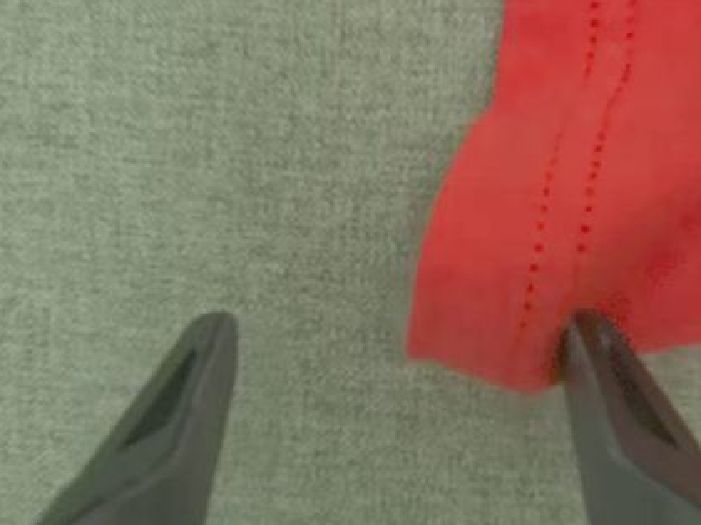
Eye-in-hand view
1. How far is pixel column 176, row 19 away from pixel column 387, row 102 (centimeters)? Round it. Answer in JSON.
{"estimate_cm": 3}
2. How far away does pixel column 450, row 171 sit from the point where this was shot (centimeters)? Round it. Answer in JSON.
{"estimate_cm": 11}
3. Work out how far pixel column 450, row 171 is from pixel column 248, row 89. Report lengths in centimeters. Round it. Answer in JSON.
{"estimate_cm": 3}
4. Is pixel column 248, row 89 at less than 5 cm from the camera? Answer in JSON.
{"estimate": false}
